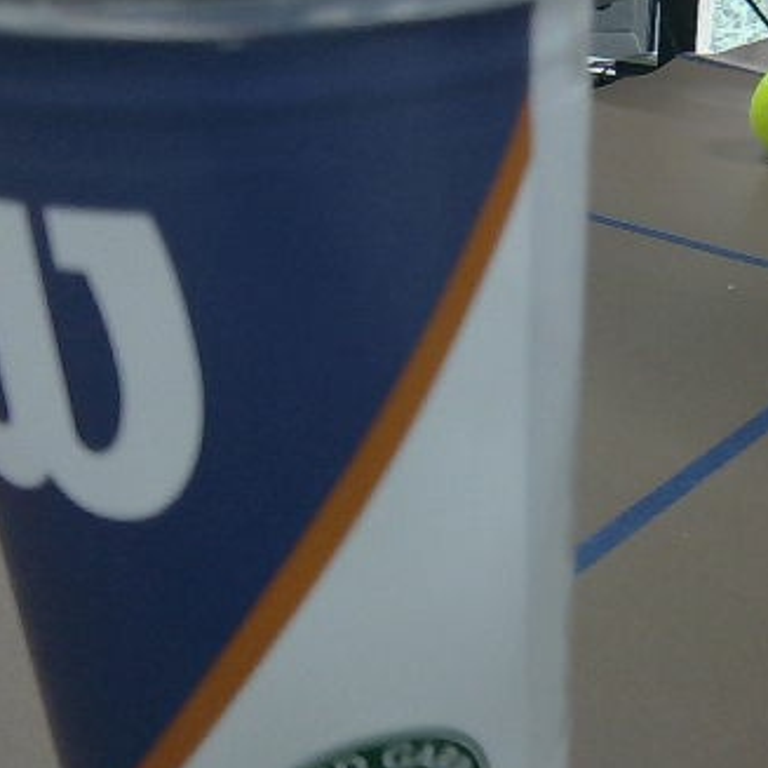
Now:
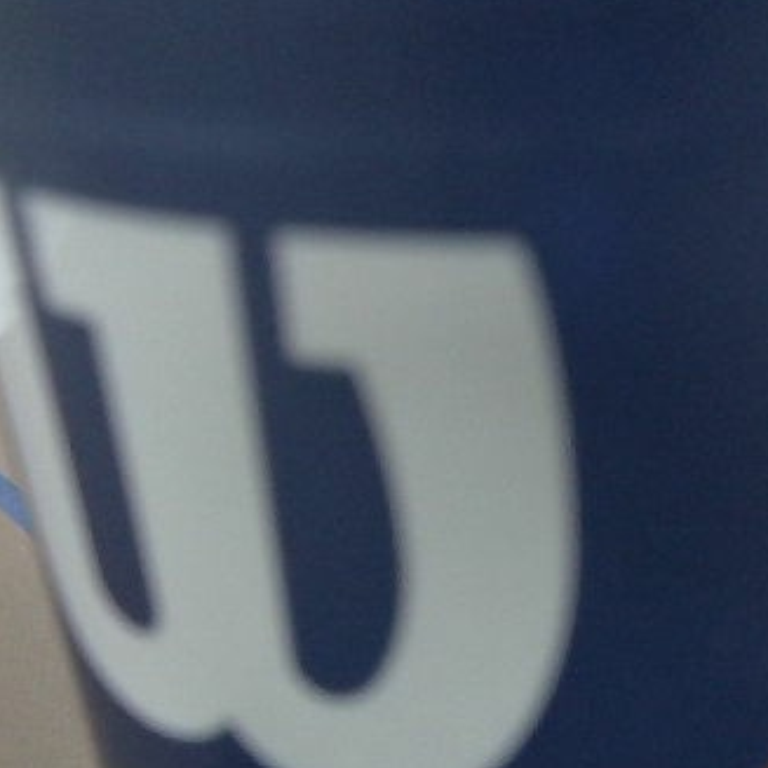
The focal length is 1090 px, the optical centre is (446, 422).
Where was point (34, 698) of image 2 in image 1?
out of view
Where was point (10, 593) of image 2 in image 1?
out of view
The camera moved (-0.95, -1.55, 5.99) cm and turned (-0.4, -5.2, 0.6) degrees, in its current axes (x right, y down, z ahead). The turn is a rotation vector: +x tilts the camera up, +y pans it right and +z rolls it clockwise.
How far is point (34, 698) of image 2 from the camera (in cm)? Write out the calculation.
In image 1: out of view, so can't triangulate
Depth: about 30.2 cm
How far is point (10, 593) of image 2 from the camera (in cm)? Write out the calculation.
In image 1: out of view, so can't triangulate
Depth: about 34.2 cm
